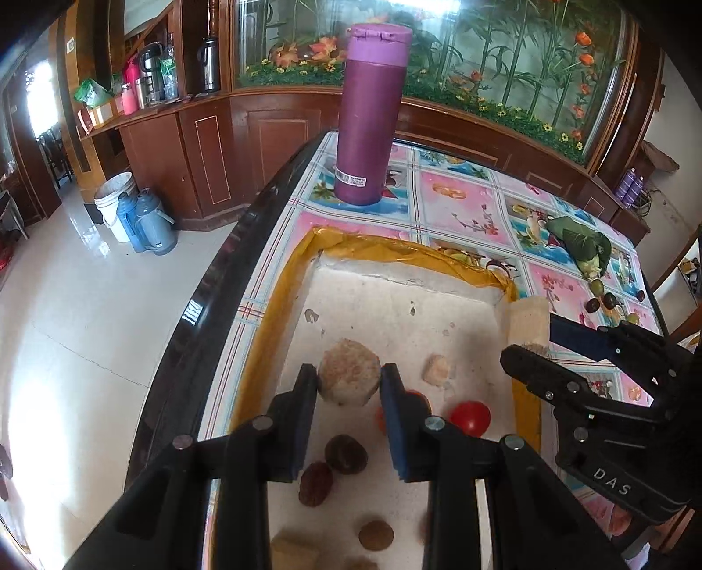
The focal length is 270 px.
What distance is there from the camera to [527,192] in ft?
1.232

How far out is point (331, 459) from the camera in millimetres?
142

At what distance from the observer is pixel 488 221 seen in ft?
1.088

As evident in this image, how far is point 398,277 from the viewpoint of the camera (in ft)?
0.757

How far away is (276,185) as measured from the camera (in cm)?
32.7

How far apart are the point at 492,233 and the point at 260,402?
0.334m

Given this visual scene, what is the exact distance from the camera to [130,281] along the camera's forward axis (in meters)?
1.099

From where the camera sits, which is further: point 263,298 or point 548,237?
point 548,237

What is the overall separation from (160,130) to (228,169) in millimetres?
428

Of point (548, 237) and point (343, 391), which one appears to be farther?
point (548, 237)

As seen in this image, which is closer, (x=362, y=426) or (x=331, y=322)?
(x=362, y=426)

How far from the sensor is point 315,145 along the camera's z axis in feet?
1.278

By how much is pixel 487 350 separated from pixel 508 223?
0.238 metres

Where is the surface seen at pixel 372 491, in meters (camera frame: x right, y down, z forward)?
(0.017, 0.123, 0.144)

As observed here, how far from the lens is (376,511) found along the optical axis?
136 millimetres

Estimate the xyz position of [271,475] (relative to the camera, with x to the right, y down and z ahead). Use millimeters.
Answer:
(-21, 48, 61)

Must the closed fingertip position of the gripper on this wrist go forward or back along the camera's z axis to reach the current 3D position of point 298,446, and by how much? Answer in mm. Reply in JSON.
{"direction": "back", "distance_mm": 59}

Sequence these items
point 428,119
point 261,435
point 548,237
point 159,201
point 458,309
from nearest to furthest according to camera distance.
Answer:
1. point 261,435
2. point 458,309
3. point 548,237
4. point 428,119
5. point 159,201

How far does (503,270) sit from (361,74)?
0.262 meters

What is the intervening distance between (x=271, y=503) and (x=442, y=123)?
4.027 ft

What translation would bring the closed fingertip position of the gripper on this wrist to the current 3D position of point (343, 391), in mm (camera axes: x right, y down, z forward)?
(-1, 3, -21)

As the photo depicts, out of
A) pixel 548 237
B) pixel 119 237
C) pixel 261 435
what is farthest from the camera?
pixel 119 237

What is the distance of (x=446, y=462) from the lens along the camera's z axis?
0.188ft

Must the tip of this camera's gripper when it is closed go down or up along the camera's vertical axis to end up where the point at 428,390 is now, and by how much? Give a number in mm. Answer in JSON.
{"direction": "down", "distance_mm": 31}

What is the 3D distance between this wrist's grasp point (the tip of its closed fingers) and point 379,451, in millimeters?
76

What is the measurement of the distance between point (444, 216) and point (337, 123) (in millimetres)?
920

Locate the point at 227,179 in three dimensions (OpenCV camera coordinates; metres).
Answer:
(-0.612, -0.628, 1.179)
